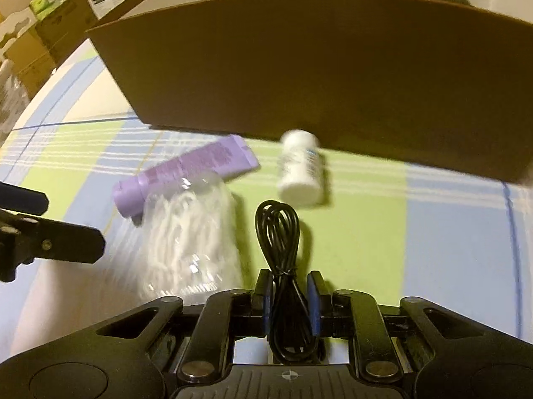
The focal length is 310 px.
Q1. In terms of the image's left and right, which way does the purple tube go to reach the small white bottle?
A1. right

Q2. To get the purple tube over to the brown cardboard box at column 332, row 60, would it have to go right or left in the image?
A2. right

Q3. From the brown cardboard box at column 332, row 60, which vertical direction in the image leads to the small white bottle? Say up or down.
A3. down

